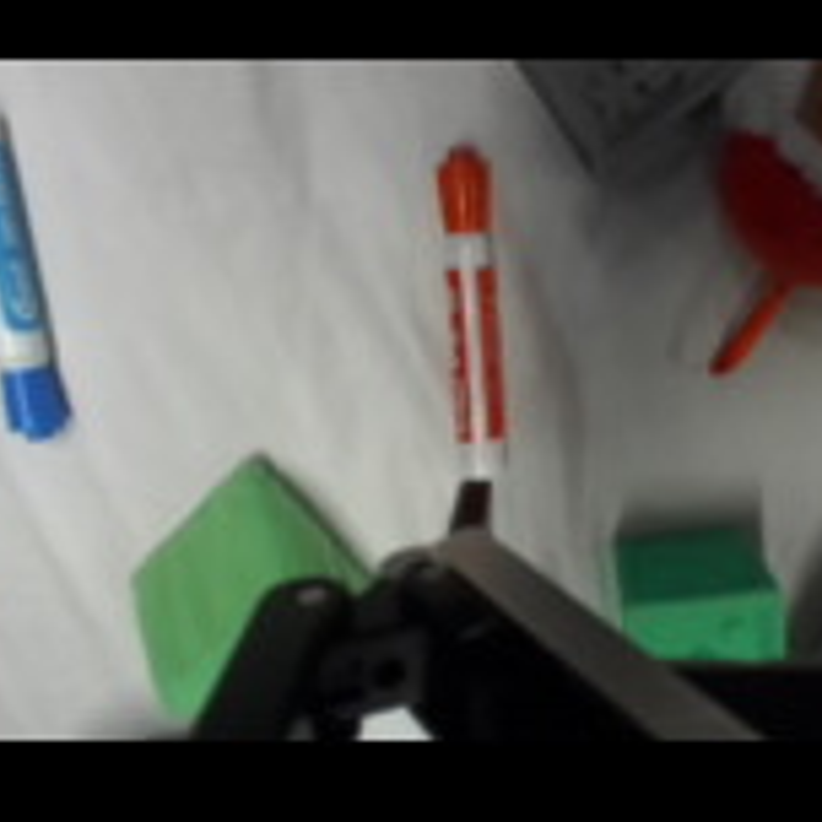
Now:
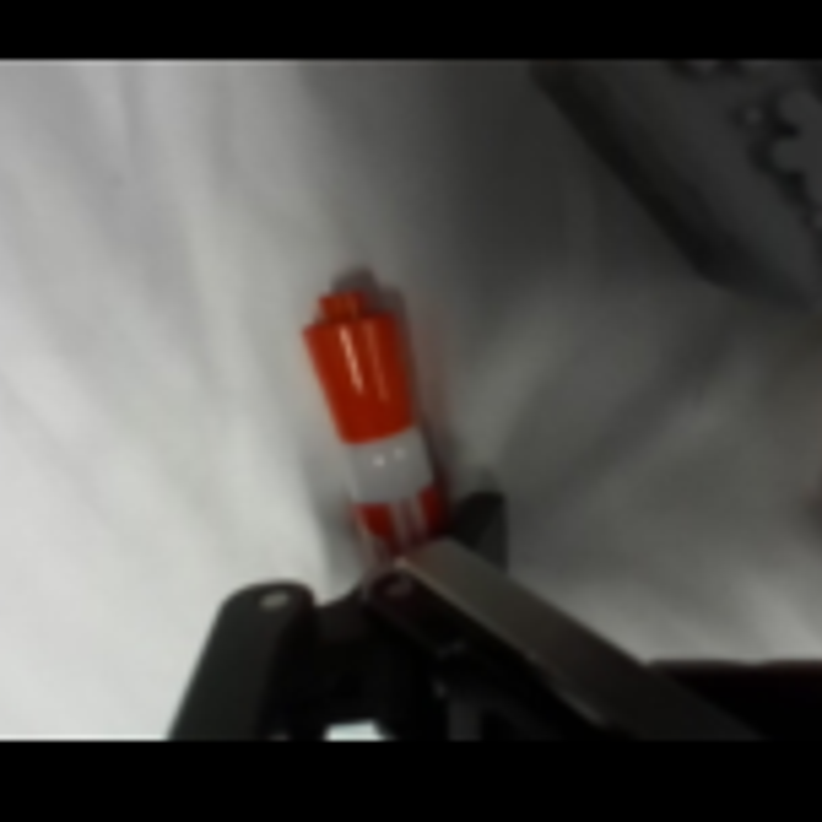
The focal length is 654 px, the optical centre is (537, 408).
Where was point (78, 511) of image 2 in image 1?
[198, 259]
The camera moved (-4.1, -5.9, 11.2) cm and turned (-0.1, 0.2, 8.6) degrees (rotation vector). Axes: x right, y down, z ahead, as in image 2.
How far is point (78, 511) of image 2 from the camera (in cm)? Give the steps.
Same point in image 1: (198, 259)
Lens distortion: small
Without the rotation = (198, 259) rotated by (0.1, -0.2, -8.6) degrees = (176, 310)
Parallax in y = 310 − 511 = -201 px
Pixels from centre = 310 − 408 = -98 px
Depth = (focal length × move down − pixels from centre × move ahead) / parallax = (654 × (-5.9) − (-98) × 11.2) / (-201) = (-3858.6 − (-1097.6)) / (-201) = -2761 / (-201) = 13.7 cm
